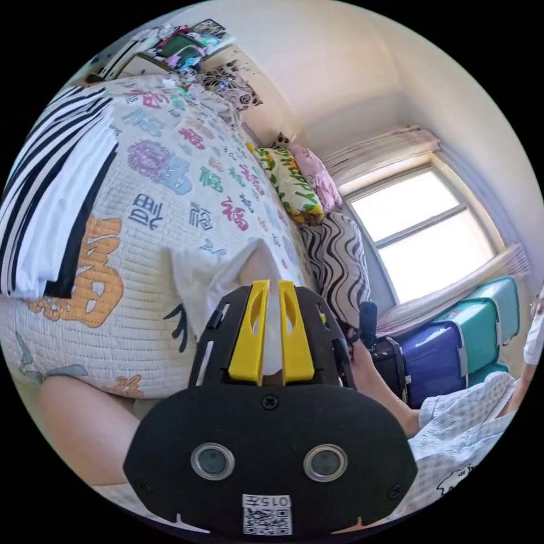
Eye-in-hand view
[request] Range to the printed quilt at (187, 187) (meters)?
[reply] 0.319 m
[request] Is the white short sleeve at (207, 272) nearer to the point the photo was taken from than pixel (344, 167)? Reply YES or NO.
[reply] YES
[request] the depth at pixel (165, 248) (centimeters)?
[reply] 23.4 cm
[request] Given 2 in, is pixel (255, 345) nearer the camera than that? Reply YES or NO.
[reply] NO
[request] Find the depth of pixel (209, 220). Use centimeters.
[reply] 35.8 cm
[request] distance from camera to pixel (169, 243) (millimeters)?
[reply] 243 mm
